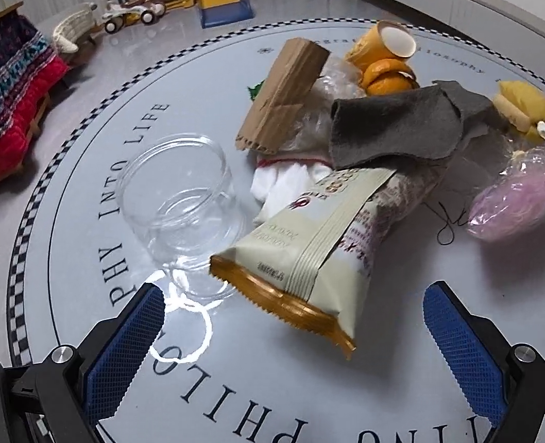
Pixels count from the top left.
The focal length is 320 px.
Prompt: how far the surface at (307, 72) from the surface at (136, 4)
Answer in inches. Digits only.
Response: 109.6

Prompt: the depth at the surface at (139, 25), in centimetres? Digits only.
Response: 223.5

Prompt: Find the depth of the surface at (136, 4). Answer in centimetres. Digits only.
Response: 206.1

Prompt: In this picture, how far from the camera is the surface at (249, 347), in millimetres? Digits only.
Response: 185

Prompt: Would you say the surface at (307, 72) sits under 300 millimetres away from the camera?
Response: Yep

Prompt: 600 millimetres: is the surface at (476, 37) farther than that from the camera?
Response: Yep

